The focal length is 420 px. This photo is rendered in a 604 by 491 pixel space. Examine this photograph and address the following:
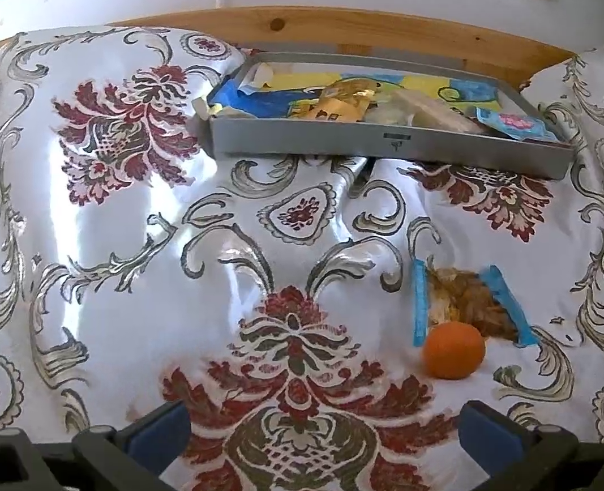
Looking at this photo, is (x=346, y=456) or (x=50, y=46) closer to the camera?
(x=346, y=456)

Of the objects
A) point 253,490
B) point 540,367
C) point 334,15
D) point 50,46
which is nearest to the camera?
point 253,490

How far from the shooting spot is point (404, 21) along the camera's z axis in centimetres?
52.6

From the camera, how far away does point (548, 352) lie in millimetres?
237

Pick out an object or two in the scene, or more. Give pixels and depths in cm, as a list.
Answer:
- small orange (453, 349): 22.6 cm
- wooden rail (350, 31): 54.0 cm
- grey metal tray (311, 142): 37.7 cm

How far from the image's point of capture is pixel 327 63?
1.842ft

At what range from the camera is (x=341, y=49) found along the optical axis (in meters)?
0.56

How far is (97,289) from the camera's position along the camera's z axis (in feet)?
0.86

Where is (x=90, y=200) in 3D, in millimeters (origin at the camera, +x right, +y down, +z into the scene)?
(-171, -41, 309)

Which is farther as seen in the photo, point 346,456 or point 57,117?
point 57,117

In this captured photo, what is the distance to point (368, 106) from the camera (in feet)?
1.31

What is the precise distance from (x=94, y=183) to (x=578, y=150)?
46.8 cm

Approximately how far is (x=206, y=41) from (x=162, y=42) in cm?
6.6

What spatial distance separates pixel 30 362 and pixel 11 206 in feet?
0.43

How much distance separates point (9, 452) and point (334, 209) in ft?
0.88

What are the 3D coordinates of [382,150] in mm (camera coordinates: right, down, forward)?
(73, -88, 373)

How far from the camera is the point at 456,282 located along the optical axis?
11.09 inches

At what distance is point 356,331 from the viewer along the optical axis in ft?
0.87
